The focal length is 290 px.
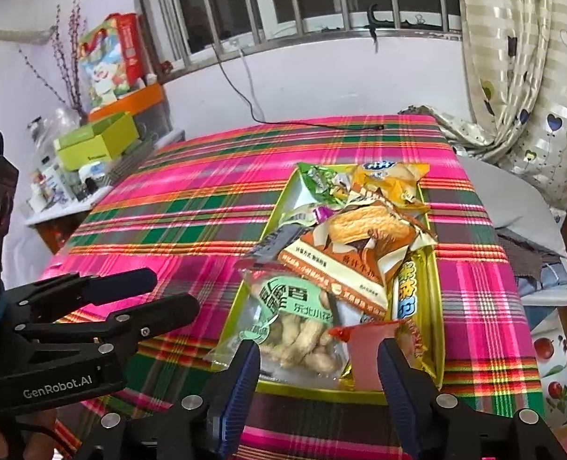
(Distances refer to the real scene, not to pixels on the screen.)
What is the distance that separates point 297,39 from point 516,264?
854 mm

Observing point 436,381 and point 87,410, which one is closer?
point 436,381

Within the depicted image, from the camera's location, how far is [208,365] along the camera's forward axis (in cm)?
21.6

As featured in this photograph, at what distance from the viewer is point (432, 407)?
6.3cm

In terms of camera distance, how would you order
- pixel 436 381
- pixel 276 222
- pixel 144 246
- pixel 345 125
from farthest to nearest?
pixel 345 125
pixel 144 246
pixel 276 222
pixel 436 381

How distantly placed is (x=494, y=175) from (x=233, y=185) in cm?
67.4

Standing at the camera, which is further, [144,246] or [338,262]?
[144,246]

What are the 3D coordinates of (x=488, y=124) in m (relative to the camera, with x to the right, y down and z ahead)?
(0.545, -0.319, 0.610)

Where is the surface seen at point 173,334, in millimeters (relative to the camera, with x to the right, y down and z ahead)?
(-109, 96, 251)

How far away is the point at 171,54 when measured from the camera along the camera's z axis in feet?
2.984

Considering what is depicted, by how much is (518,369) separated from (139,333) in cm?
24.9

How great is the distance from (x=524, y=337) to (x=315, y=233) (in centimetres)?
19.0

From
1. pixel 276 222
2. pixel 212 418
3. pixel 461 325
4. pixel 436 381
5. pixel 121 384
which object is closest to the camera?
pixel 212 418

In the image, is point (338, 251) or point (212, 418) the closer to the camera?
point (212, 418)

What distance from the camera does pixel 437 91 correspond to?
69.1cm

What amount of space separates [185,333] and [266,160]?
35.5 cm

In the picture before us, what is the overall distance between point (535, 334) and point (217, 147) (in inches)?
43.26

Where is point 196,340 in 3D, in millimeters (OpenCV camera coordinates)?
(-81, 97, 239)

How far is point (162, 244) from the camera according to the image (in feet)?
1.247

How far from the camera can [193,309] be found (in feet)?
0.513

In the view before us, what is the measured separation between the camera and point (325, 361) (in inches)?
6.56

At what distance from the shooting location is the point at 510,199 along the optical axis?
568 millimetres

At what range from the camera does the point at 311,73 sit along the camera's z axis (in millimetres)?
792
